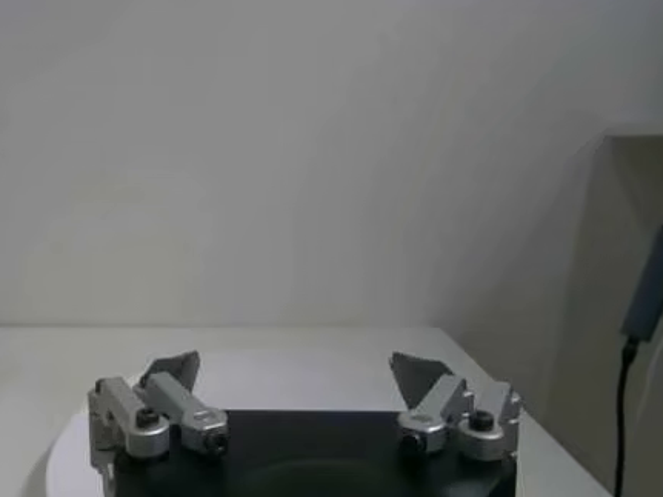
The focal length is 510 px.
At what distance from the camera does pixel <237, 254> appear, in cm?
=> Approximately 65.4cm
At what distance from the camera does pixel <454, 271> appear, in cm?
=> Approximately 70.1cm
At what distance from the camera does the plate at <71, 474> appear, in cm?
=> Approximately 33.9cm
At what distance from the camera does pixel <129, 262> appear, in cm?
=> Approximately 64.0cm
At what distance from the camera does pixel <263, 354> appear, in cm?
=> Approximately 58.4cm
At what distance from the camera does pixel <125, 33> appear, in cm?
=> Approximately 59.7cm
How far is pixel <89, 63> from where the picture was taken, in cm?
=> Approximately 60.1cm
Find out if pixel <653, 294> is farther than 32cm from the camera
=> Yes
